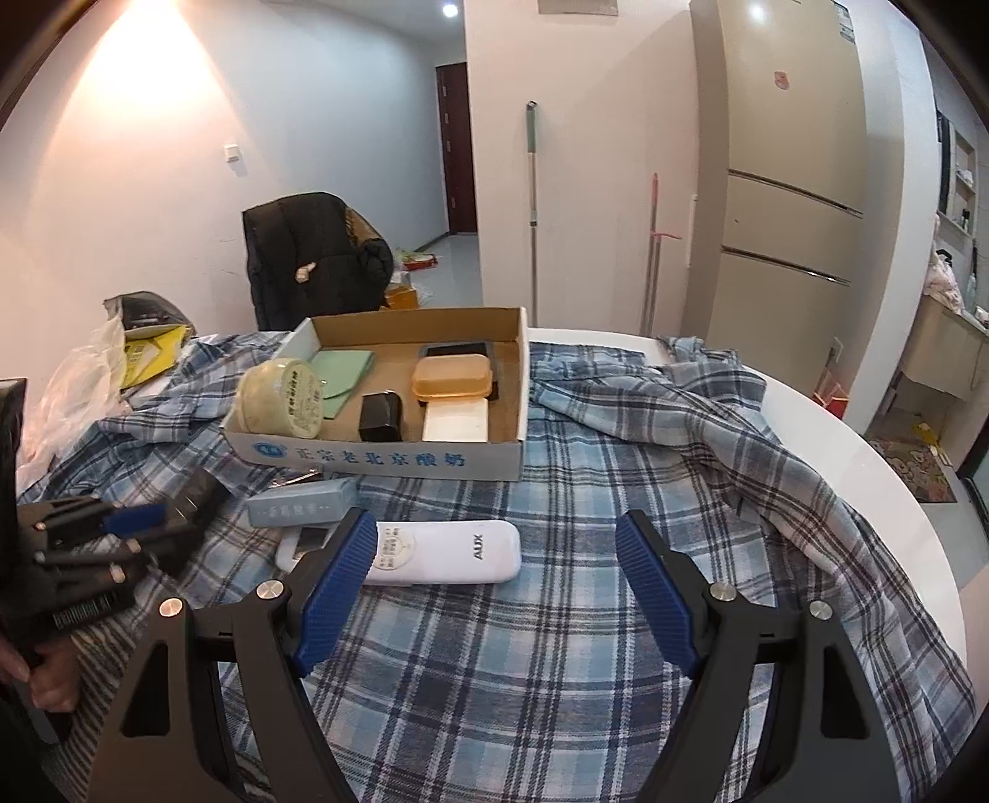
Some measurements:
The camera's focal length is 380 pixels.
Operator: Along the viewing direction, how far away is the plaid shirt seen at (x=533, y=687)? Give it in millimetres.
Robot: 146 mm
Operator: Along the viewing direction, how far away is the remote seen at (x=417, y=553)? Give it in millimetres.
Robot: 193 mm
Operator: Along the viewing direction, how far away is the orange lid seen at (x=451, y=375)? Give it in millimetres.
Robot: 288 mm
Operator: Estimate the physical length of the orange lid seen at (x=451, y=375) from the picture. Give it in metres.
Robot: 0.061 m
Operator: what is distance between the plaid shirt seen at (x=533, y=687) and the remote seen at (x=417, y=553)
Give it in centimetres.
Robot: 9.4 cm
